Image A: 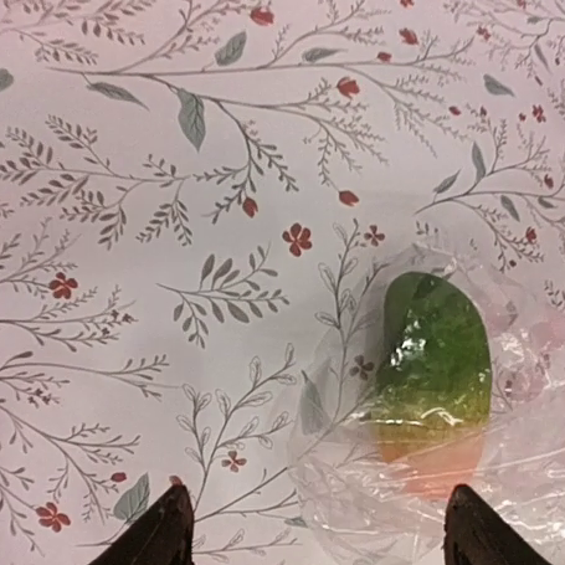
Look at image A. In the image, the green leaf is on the left.
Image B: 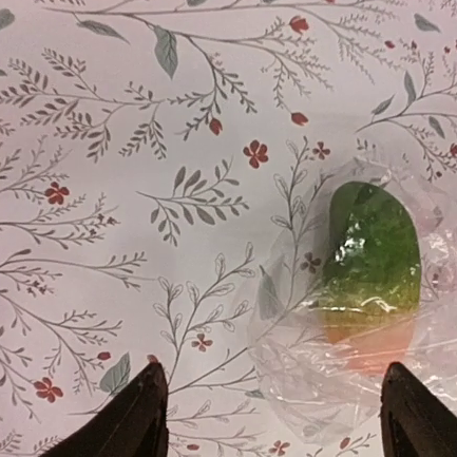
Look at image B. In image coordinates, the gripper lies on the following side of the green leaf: right.
